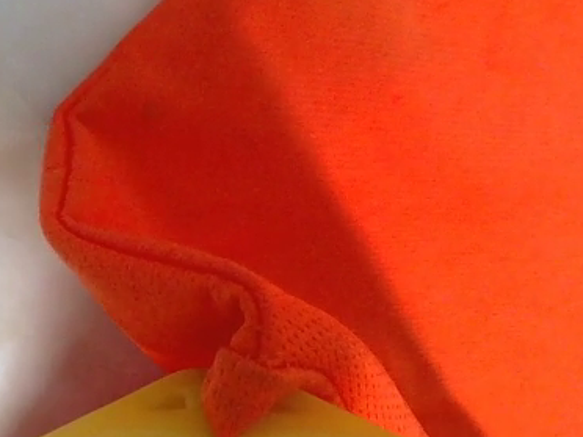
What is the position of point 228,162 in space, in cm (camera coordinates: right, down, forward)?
(-1.5, -1.3, 14.0)

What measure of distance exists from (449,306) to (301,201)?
0.059 meters

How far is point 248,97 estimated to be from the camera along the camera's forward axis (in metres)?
0.137

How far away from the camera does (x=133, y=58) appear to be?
0.410 feet

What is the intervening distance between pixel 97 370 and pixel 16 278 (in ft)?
0.100

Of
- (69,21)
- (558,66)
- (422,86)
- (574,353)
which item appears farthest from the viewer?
(574,353)

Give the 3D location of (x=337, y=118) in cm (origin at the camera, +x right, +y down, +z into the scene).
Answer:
(1.1, -2.4, 15.0)

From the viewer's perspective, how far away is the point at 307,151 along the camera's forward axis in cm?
14.8

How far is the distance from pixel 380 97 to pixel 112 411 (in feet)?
0.342

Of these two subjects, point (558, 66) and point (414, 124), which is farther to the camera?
point (558, 66)

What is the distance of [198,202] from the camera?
0.457 ft

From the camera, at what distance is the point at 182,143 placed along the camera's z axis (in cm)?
13.3

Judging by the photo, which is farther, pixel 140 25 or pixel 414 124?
pixel 414 124

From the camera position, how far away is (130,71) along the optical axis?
0.125 metres

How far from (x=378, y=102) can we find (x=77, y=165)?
0.075 meters

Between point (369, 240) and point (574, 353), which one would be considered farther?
point (574, 353)

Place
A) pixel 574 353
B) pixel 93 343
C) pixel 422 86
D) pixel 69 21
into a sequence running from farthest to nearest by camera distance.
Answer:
pixel 574 353 > pixel 422 86 > pixel 93 343 > pixel 69 21

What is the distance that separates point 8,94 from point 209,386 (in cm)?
7.4

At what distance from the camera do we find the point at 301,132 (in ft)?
0.478

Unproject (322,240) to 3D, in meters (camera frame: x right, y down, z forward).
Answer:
(0.007, 0.005, 0.156)

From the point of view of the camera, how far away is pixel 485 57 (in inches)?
6.65

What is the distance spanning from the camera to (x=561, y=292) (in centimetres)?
20.1

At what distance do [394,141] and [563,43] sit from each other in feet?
0.206
